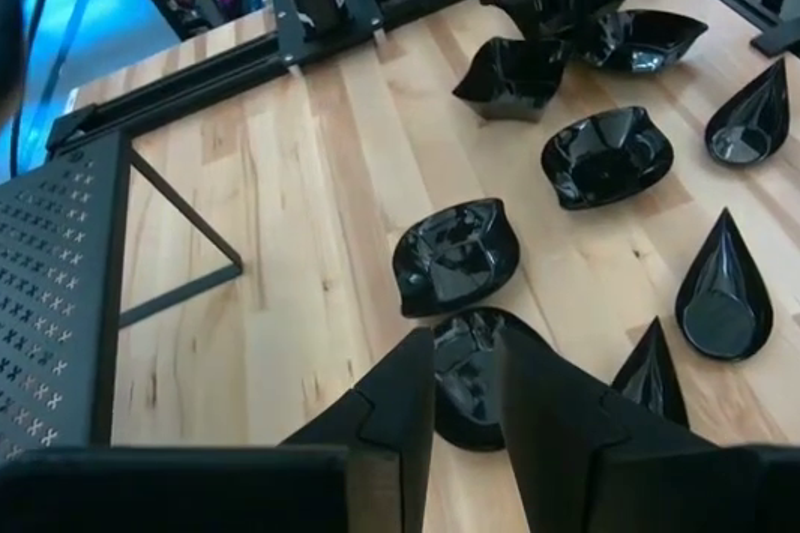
In the wrist camera view, aligning the jaws with the squarish black plate near 607,156 takes a move of 12.7cm right and 1.0cm up.
The fingertips would draw level with the squarish black plate near 607,156 after a forward move of 27.3cm.
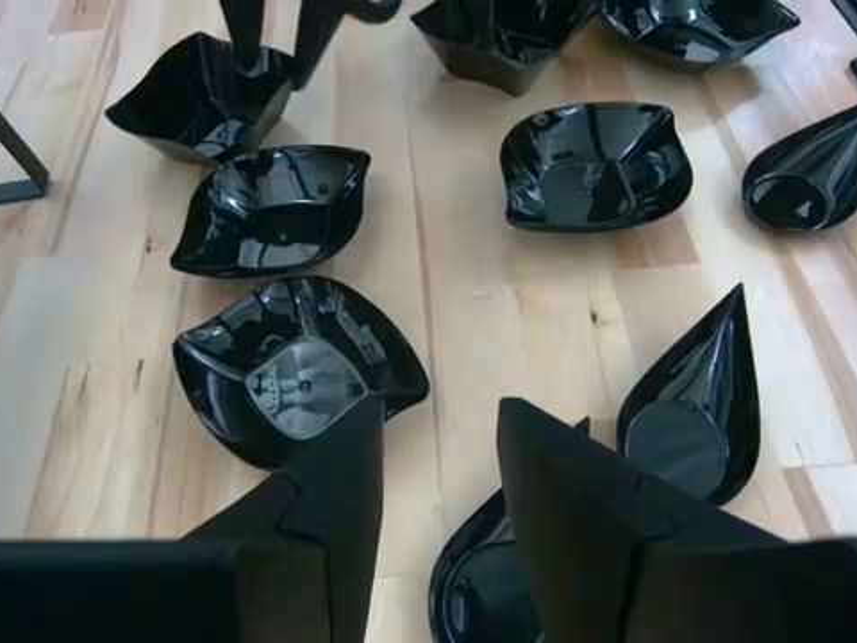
In the wrist camera view, aligning the jaws with the curvy plate near 595,161 takes a move of 9.2cm right and 3.5cm up.
The fingertips would draw level with the squarish black plate near 277,204 after a forward move of 19.8cm.
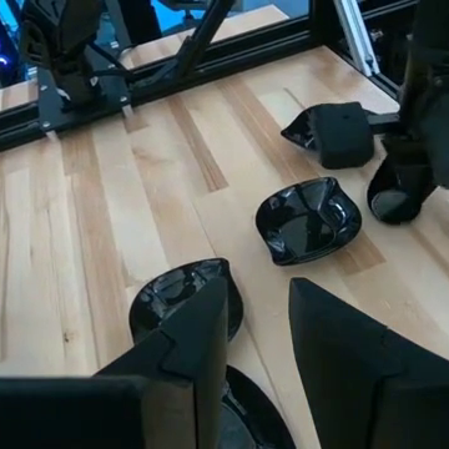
The fingertips would draw level with the glossy black mini plate near 308,216 after a forward move of 24.7cm.
